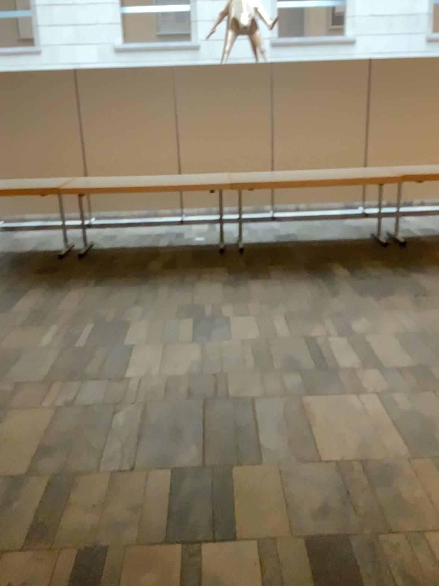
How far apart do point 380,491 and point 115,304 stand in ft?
9.43

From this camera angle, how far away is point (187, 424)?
2.94 meters

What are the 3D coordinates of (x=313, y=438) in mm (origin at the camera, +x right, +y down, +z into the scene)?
(437, 677, 2776)

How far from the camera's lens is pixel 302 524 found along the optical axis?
2221 millimetres

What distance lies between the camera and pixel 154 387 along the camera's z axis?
10.9ft

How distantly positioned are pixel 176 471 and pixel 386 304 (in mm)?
2514

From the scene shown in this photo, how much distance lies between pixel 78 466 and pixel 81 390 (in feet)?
2.42

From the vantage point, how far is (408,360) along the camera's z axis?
356 cm

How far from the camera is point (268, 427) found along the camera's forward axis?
288cm

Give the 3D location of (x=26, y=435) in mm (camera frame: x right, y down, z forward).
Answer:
(-927, 685, 2884)

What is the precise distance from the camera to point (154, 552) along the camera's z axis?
2.11 meters

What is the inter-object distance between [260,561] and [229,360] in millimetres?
1677

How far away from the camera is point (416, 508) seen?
228cm

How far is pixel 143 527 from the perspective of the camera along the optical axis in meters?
2.24

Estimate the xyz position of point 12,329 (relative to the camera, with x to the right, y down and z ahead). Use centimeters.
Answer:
(-147, 26, 427)

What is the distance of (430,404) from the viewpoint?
3.03m
